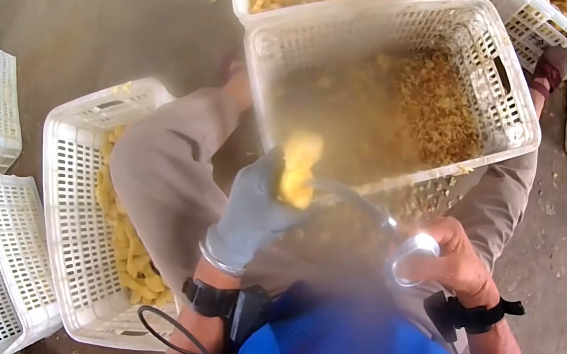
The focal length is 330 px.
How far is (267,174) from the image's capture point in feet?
1.07

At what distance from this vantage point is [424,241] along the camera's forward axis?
29.6cm

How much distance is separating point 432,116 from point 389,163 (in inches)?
6.70

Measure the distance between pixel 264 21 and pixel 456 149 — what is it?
0.55 meters

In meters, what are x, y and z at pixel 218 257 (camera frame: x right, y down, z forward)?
(-0.070, 0.082, 0.329)

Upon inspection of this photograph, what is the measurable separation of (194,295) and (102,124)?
58.5 centimetres

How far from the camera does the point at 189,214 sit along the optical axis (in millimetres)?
419

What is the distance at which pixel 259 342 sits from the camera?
0.953ft

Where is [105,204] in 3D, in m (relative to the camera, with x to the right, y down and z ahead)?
(-0.497, 0.068, 0.803)

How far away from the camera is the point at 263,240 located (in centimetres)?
31.5

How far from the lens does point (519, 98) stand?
1.656 feet

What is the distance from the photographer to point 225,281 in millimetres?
339

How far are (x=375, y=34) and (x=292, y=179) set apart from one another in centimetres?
50.5

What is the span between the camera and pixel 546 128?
2.443 ft

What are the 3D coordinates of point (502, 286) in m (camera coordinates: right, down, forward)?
(0.601, 0.307, 0.720)

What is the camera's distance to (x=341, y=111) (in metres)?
0.77
